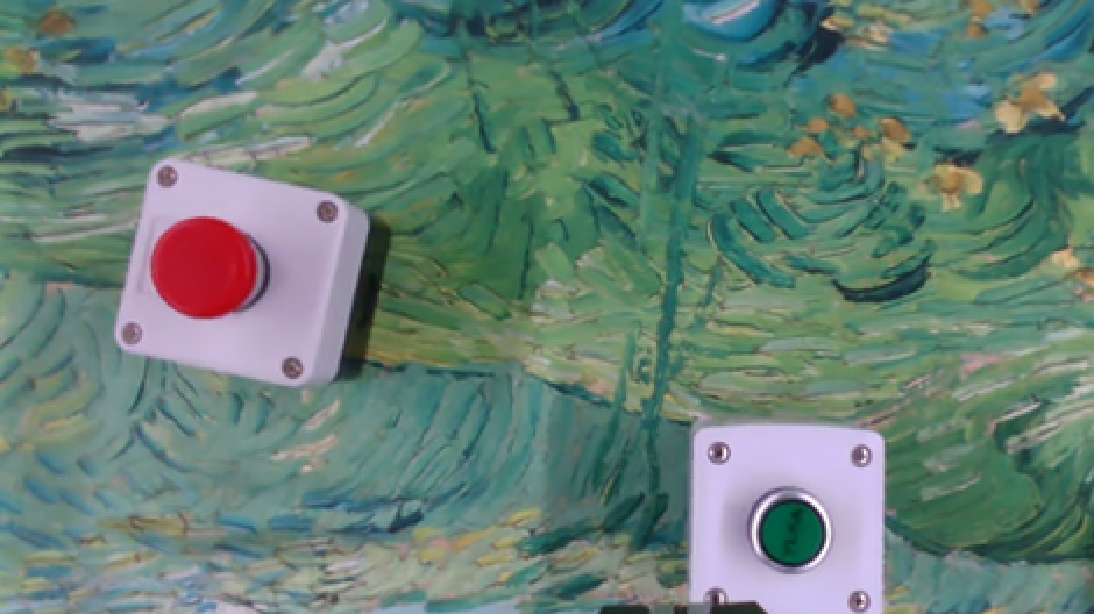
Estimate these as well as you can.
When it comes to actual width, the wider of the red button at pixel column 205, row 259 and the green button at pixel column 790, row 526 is the red button.
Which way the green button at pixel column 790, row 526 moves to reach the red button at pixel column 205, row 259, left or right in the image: left.
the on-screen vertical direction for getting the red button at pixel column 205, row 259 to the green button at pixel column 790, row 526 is down
